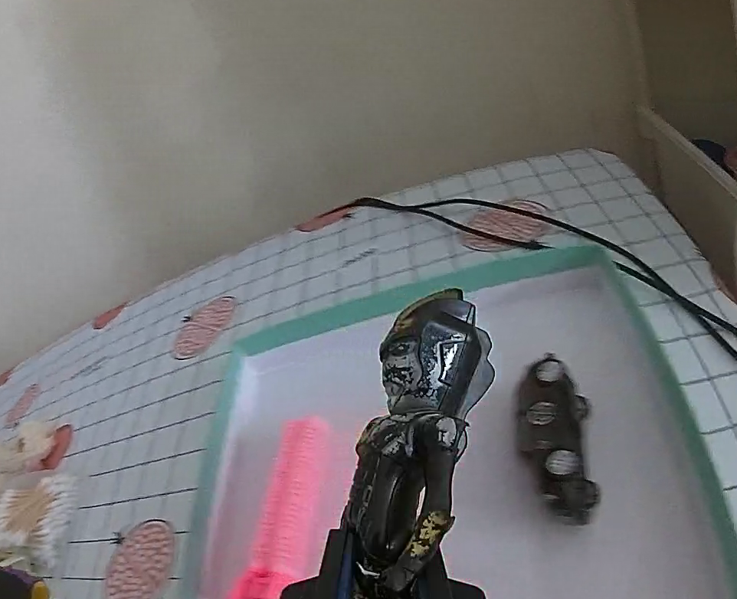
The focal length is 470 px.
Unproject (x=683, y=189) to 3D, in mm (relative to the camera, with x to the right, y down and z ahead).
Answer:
(297, -127, 377)

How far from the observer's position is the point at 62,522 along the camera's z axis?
0.264 metres

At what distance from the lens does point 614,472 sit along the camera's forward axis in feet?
0.561

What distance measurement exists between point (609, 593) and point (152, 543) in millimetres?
251

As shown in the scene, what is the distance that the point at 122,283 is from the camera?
1.979 feet

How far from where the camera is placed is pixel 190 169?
0.508 m

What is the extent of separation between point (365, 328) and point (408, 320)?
0.498 ft

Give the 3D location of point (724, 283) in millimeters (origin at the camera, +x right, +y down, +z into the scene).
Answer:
(210, -25, 226)

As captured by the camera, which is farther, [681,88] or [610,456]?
[681,88]

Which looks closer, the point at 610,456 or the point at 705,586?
the point at 705,586

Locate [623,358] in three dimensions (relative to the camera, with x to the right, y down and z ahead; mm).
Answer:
(128, 24, 211)

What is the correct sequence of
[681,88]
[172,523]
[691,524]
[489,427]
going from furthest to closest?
1. [681,88]
2. [172,523]
3. [489,427]
4. [691,524]

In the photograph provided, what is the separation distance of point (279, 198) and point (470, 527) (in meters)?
0.441

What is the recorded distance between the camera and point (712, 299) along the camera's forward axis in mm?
219

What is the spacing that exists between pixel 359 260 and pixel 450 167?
201 mm

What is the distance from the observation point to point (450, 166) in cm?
50.1

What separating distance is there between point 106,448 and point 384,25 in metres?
0.453

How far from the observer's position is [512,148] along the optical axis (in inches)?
18.86

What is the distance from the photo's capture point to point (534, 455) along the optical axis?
16.7 cm

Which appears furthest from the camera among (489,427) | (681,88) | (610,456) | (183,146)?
(183,146)

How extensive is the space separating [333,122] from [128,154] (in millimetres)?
240

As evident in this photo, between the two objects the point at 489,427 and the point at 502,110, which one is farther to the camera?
the point at 502,110

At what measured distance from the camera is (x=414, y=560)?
93 millimetres
